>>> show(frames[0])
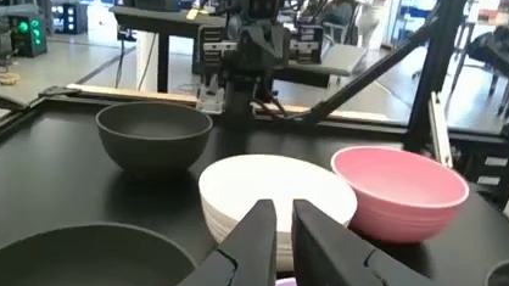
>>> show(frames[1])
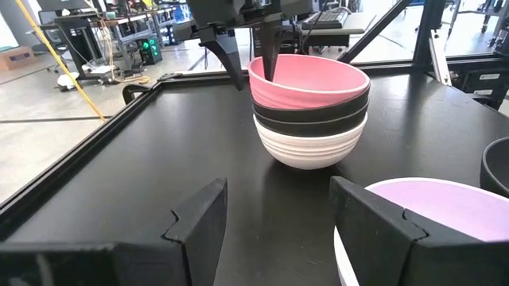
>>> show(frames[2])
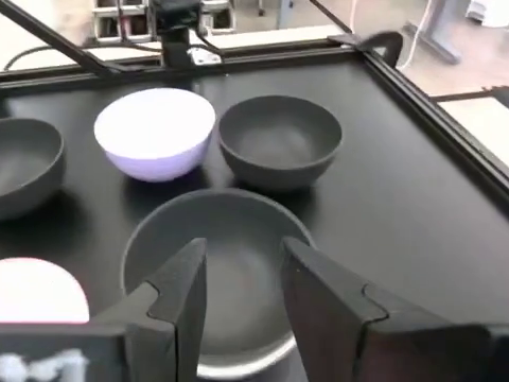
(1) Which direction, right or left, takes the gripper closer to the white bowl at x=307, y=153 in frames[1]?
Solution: Right.
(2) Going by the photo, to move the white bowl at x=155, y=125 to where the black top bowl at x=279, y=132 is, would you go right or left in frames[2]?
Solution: Right.
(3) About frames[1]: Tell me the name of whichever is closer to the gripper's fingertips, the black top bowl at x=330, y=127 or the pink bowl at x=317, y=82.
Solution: The black top bowl.
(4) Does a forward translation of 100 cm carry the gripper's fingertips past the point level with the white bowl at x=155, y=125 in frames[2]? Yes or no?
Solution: Yes.
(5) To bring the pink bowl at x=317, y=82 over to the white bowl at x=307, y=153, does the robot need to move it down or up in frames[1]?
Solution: Down.
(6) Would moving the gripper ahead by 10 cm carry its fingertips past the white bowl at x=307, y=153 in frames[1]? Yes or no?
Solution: No.
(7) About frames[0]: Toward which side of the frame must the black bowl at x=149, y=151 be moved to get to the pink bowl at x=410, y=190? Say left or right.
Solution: Right.
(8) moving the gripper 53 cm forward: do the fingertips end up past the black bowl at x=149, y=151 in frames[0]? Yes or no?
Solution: Yes.
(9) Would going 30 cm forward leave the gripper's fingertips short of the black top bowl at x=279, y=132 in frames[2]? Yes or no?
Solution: Yes.
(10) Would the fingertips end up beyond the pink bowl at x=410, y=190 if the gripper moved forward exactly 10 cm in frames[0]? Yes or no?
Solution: No.
